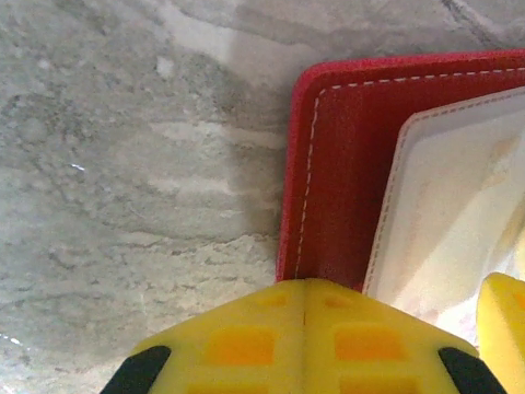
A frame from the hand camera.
Input: Tell the distance of the fingers tips to the card holder at 336,152. [cm] Digits only.
Output: 3.7
